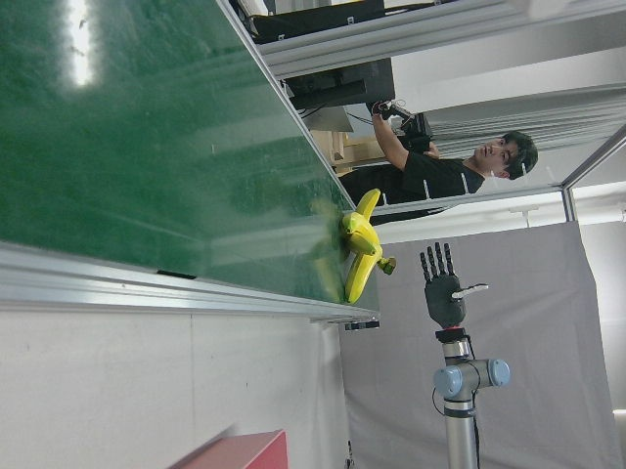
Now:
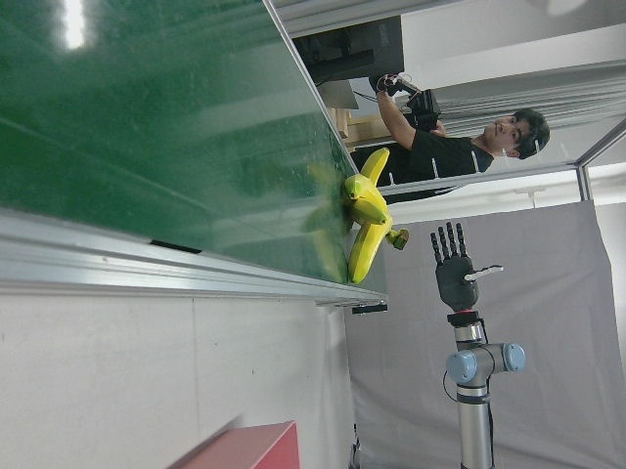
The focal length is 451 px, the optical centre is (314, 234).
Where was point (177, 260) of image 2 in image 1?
[181, 284]
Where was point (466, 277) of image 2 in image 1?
[453, 295]
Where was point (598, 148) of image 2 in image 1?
[582, 169]
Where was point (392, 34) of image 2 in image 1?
[383, 67]
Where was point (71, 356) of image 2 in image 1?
[84, 365]
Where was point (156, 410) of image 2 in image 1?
[156, 417]
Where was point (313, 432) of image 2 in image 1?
[305, 444]
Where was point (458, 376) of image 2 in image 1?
[444, 391]
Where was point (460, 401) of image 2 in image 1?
[447, 414]
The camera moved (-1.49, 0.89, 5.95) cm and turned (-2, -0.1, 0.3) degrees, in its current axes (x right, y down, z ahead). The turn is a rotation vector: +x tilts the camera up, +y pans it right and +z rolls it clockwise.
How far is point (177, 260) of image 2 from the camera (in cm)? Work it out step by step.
Match in image 1: (181, 284)
Lens distortion: small
With the camera's turn undone = (181, 284) rotated by (2, 0.1, -0.3) degrees = (183, 269)
Parallax in y = 269 - 260 = 9 px, too small to triangulate
Depth ~ 21.4 cm
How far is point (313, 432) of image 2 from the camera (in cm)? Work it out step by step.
Match in image 1: (305, 444)
Lens distortion: small
With the camera's turn undone = (305, 444) rotated by (2, 0.1, -0.3) degrees = (307, 425)
Parallax in y = 425 - 432 = -7 px, too small to triangulate
Depth ~ 116.2 cm
